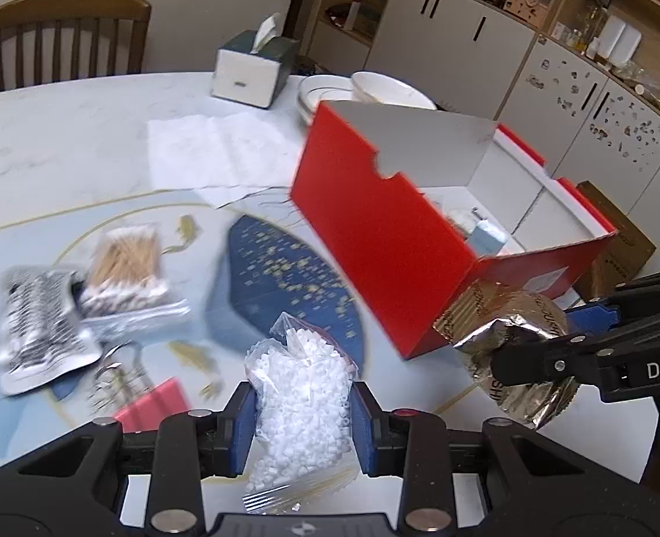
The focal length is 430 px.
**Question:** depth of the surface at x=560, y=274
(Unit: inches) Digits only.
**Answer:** 14.7

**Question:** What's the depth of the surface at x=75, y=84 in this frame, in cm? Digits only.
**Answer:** 49.2

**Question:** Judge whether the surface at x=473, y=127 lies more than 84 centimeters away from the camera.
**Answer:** No.

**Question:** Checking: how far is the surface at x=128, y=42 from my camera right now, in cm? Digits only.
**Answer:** 96.4

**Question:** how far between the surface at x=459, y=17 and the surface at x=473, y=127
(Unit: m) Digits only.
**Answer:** 2.000

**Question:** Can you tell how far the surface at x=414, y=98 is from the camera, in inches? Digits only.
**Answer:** 21.6

